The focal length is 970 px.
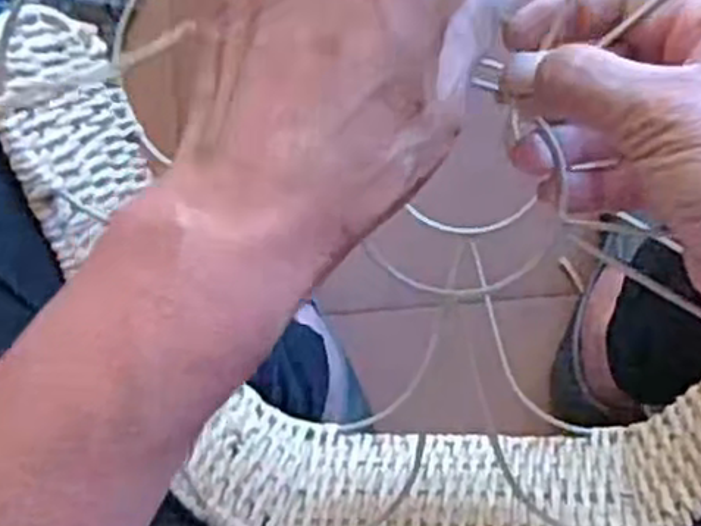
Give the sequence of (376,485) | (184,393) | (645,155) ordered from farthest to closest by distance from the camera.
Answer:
(376,485)
(645,155)
(184,393)

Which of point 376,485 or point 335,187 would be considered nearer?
point 335,187

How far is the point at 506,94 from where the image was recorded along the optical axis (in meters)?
0.35

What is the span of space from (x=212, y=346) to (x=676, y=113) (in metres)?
0.16

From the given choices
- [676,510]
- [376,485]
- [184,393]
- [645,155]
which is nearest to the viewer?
[184,393]

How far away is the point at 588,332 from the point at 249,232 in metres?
0.51

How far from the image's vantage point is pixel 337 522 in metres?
0.45

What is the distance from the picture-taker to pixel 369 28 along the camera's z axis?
0.28 metres

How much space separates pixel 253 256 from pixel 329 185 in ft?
0.10

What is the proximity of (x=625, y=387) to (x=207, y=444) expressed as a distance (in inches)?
14.21

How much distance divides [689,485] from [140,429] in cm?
26.7

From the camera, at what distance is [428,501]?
1.512 feet

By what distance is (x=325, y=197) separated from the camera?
0.28 meters

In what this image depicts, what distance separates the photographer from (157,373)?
271 mm

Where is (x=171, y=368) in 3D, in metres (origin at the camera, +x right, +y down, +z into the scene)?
(-0.049, 0.029, 0.272)

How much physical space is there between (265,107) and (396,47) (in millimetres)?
41

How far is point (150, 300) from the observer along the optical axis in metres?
0.28

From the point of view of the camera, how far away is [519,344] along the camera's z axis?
0.83 meters

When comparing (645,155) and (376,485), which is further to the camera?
(376,485)

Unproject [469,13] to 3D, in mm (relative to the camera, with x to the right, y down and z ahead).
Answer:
(40, -84, 327)

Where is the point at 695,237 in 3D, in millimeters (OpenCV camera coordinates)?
(112, -8, 309)

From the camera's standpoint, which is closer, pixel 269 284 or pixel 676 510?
pixel 269 284

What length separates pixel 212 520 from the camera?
427 millimetres
